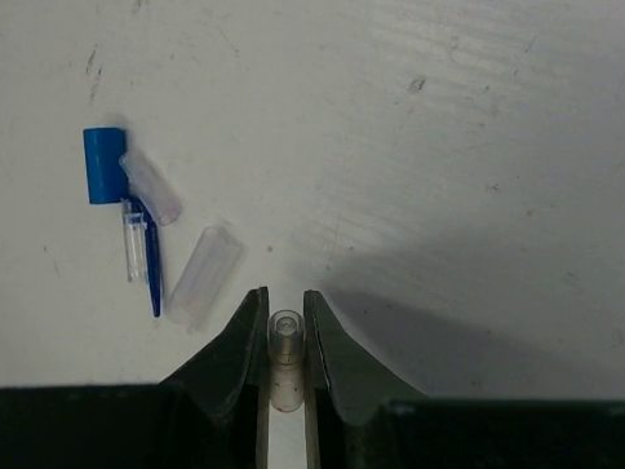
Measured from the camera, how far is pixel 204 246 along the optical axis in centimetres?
18.9

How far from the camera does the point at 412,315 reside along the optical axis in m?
0.150

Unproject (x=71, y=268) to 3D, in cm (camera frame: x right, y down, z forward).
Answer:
(-11.6, 1.6, 24.0)

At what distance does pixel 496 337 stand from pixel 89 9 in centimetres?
20.1

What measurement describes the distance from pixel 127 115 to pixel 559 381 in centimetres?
17.8

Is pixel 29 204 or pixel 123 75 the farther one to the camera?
pixel 29 204

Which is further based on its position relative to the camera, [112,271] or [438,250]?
[112,271]

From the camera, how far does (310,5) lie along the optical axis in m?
0.152

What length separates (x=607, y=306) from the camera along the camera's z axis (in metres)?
0.123

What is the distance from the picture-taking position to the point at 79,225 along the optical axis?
23.1 centimetres

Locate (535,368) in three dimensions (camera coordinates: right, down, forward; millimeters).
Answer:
(57, 34, 134)

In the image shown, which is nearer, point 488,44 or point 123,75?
point 488,44

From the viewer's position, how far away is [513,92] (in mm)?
126

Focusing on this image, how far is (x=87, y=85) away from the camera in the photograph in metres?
0.214

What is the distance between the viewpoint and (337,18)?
0.485 feet

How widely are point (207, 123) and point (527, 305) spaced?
120 millimetres

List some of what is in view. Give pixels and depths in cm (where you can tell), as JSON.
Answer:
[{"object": "table", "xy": [475, 53], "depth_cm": 12.9}, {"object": "tiny clear tube", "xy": [283, 364]}, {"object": "clear sleeve", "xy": [153, 187]}, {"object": "blue pen cap", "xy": [105, 166], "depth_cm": 19.8}]

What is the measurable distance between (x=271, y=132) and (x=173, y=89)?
0.049 metres
